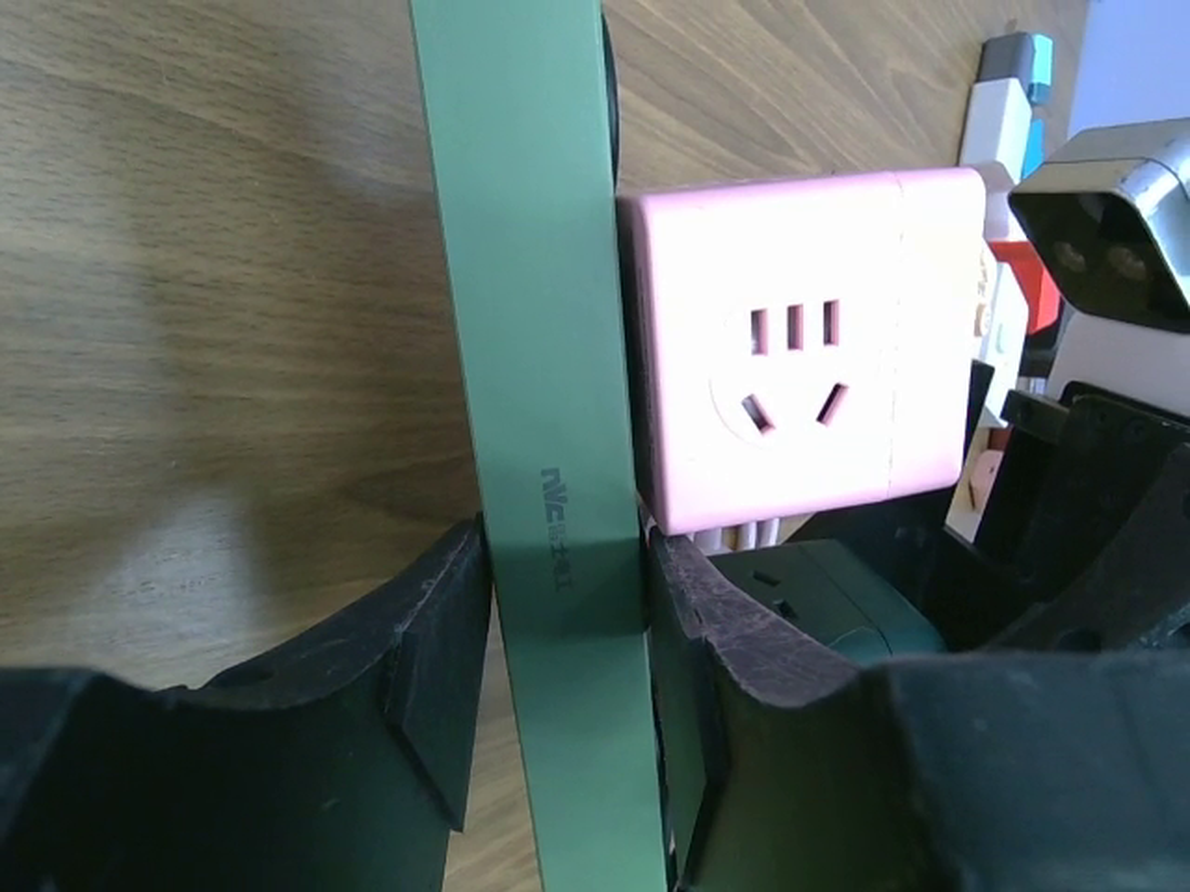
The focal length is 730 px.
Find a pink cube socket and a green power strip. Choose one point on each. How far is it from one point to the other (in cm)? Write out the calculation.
Pink cube socket: pixel (804, 311), depth ≈ 11.8 cm
Green power strip: pixel (514, 91), depth ≈ 10.6 cm
Difference across the image ≈ 5.5 cm
Depth difference = 11.8 - 10.6 = 1.2 cm
Straight-line distance = √(difference across the image² + depth difference²) = √(5.5² + 1.2²) = 5.6 cm
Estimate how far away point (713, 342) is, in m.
0.117
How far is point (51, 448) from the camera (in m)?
0.139
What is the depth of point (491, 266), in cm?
11.3
